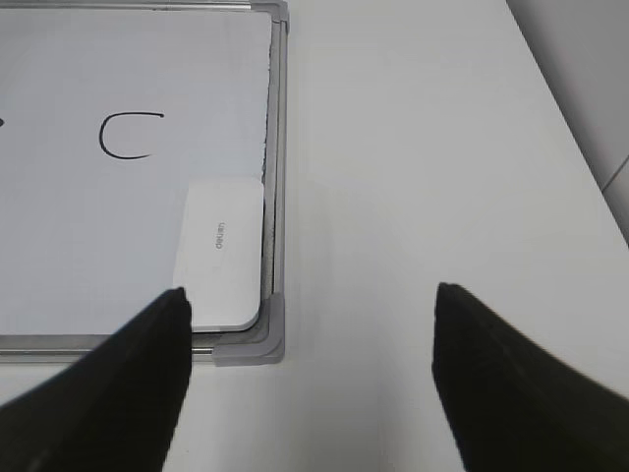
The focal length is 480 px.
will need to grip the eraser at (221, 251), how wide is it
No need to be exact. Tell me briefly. Around 62 millimeters, I'd say.
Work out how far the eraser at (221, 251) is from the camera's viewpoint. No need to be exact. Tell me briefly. 351 millimeters.
